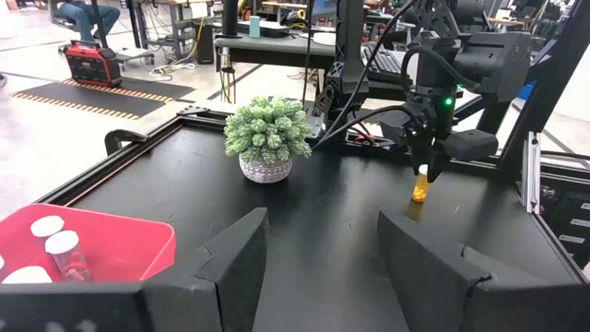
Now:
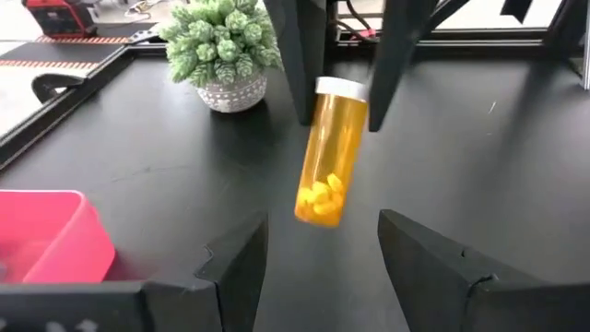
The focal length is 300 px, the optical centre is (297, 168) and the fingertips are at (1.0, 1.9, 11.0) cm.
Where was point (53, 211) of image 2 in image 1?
[143, 237]
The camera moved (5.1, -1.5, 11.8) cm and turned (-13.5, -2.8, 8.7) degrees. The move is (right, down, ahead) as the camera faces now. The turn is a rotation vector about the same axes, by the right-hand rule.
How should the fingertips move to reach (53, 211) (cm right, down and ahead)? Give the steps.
In image 1: (143, 237)
Lens distortion: small
With the camera's turn undone = (143, 237) rotated by (13.5, 2.8, -8.7) degrees = (172, 185)
Shift in x = 172 - 53 = 119 px
Pixels from centre = 172 - 297 = -125 px
Depth = (focal length × move right - pixels from centre × move ahead) / shift = (300 × 5.1 - (-125) × 11.8) / 119 = (1530 - (-1475)) / 119 = 3005 / 119 = 25.3 cm
Right of the camera ≈ -20.9 cm
Down from the camera ≈ 3.7 cm
Offset = (right, down, depth) - fingertips = (-20.9, 3.7, 25.3) - (1.0, 1.9, 11.0) = (-21.9, 1.8, 14.3) cm
Would closing now pinch that exact spot? no
